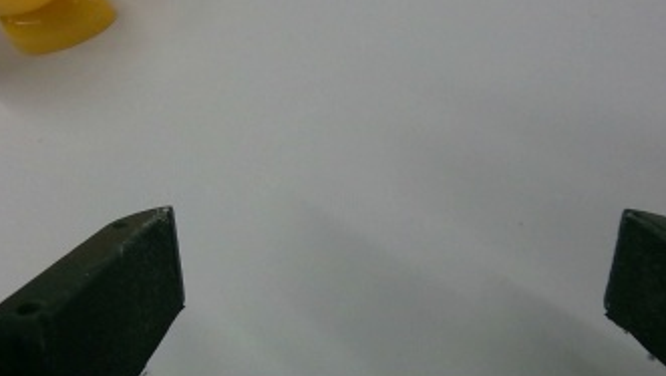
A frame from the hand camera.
In this photo, of the spot at column 270, row 308 and the spot at column 526, row 41, the one closer to the camera is the spot at column 270, row 308.
The distance between the lens and the spot at column 453, row 266 is 13 cm.
As for the spot at column 288, row 328 and the spot at column 526, row 95, the farther away is the spot at column 526, row 95.
